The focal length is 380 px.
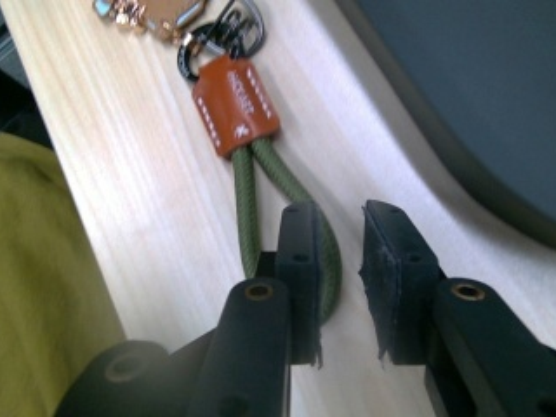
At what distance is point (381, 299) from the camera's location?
81 millimetres

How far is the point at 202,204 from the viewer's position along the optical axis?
0.144m

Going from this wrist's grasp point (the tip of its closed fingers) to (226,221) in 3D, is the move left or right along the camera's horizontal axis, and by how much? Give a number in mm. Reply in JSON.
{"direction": "left", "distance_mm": 36}

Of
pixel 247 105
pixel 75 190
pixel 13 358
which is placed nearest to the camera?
pixel 247 105

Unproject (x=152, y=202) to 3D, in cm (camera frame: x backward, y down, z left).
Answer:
(-15.1, -0.2, 4.9)

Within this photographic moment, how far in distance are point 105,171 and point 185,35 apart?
0.210 feet

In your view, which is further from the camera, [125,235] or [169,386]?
[125,235]

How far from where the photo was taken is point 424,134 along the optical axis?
0.393 ft

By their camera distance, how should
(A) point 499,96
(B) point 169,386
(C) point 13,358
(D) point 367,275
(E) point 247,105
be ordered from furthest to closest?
1. (C) point 13,358
2. (E) point 247,105
3. (A) point 499,96
4. (D) point 367,275
5. (B) point 169,386

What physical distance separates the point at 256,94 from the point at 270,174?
0.030m

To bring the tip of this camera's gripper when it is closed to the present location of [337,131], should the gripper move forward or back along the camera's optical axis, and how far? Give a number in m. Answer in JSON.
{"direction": "forward", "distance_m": 0.022}

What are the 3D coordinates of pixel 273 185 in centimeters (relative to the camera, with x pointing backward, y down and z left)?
(-13.7, -0.8, 0.1)

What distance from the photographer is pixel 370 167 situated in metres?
0.128

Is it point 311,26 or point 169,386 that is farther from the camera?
point 311,26

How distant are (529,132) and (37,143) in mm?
293

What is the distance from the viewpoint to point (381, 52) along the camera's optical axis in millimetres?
122

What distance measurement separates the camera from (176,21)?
157 millimetres

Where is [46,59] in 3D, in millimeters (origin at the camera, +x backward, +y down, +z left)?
(-182, -69, 107)

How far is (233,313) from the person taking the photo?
6.6 centimetres

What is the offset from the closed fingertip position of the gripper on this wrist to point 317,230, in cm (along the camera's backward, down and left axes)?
(2.4, -0.1, 0.8)

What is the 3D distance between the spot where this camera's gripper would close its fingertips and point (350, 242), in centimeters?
1.7

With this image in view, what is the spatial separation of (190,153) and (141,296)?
0.057 meters

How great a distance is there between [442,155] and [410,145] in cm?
1.3

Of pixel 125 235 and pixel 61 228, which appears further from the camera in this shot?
pixel 61 228

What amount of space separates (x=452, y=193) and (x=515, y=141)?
0.081 feet

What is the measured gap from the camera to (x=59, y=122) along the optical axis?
0.173 meters

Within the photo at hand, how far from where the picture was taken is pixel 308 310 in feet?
0.247
